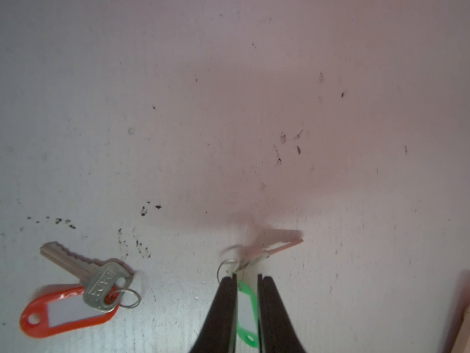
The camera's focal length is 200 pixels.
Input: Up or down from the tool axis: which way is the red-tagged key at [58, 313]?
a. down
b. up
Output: a.
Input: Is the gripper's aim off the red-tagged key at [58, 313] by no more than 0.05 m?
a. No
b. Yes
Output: a.
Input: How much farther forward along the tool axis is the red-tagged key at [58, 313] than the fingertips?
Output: 8 mm
